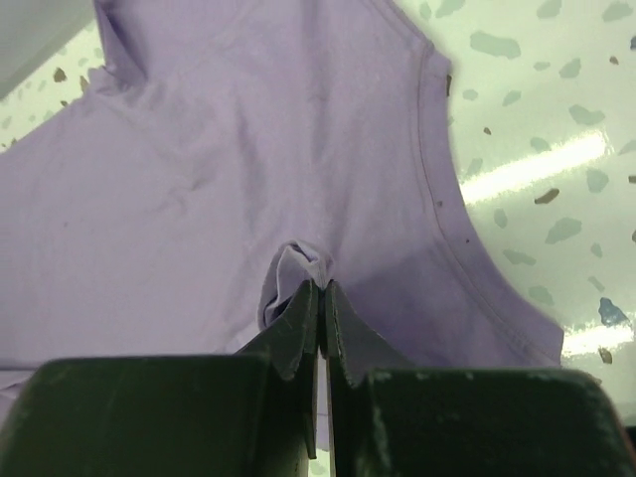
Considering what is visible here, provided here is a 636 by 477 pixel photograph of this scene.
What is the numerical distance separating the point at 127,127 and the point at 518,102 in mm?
329

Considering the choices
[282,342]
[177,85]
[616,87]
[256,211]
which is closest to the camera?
[282,342]

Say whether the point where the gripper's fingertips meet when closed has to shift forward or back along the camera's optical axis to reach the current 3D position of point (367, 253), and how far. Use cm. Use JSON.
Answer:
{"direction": "forward", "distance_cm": 13.1}

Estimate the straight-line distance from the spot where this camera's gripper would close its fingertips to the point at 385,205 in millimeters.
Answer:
137

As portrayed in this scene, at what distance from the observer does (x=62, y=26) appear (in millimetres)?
391

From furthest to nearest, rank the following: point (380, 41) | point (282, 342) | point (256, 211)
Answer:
point (256, 211) > point (380, 41) > point (282, 342)

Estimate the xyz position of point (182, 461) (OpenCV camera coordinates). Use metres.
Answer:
(-0.011, 0.016, 0.029)

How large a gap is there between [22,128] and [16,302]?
0.201 m

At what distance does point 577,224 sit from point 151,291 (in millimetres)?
346

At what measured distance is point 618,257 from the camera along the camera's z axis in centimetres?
22.0

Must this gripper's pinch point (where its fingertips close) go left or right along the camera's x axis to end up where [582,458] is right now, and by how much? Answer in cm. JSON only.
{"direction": "right", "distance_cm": 2.1}

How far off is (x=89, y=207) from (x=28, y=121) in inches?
5.24

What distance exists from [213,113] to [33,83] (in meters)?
0.246

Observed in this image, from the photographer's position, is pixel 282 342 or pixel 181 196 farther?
pixel 181 196

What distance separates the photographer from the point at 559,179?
0.752ft

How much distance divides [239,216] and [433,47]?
188 mm

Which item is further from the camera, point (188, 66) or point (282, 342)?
point (188, 66)

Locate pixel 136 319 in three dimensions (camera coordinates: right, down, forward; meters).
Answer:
(-0.184, 0.073, 0.377)

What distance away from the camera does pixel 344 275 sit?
0.945 feet

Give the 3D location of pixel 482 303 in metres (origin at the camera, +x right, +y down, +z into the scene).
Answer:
(0.101, 0.038, 0.251)

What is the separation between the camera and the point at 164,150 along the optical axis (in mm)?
347

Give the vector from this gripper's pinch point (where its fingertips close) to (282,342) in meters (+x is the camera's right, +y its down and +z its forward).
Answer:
(-0.008, 0.004, -0.061)

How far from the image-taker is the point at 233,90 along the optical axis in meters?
0.315

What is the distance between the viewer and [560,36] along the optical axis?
22.4cm

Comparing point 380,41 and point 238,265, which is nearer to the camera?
point 380,41

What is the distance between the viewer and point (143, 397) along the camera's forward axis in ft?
0.105

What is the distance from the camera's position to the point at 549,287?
236 mm
